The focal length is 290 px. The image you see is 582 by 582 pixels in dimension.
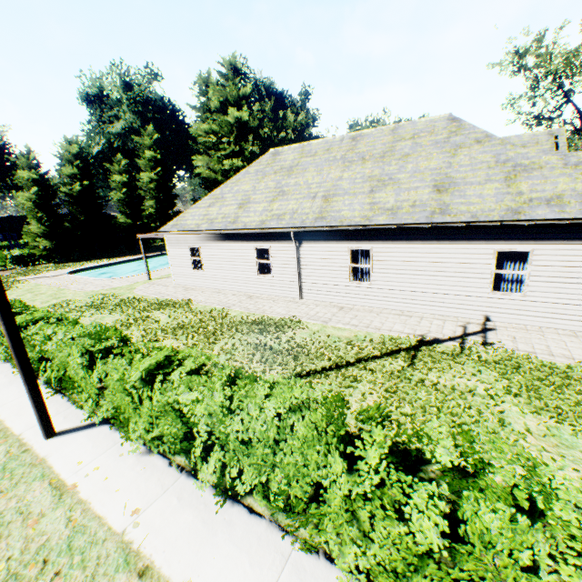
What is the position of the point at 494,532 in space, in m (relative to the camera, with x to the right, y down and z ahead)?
(1.71, 2.04, 2.45)

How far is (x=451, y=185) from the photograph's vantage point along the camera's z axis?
10.7 m

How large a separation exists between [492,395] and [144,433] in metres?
7.23

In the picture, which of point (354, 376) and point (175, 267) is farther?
point (175, 267)

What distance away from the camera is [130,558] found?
378cm

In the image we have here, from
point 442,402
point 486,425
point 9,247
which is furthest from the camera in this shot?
point 9,247

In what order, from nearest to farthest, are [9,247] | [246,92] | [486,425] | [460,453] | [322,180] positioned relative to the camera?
[460,453]
[486,425]
[322,180]
[246,92]
[9,247]

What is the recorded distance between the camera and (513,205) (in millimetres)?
9125

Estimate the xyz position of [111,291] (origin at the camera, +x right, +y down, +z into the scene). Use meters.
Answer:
(-11.40, 0.03, 18.47)

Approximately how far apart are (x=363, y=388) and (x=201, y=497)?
13.5 feet

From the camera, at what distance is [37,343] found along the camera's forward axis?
7207mm

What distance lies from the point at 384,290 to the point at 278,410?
29.5 feet

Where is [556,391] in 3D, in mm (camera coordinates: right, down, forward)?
(5754, 2181, 6316)

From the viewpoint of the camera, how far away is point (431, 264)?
1063 centimetres

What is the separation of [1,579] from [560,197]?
14200mm

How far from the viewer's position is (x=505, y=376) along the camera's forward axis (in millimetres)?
7020

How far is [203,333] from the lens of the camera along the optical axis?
10969 mm

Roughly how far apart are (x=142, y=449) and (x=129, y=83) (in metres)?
53.5

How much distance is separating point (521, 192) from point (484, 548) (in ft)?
34.4

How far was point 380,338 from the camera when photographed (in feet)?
31.1

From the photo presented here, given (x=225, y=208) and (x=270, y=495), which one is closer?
(x=270, y=495)

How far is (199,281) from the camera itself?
17.7 meters
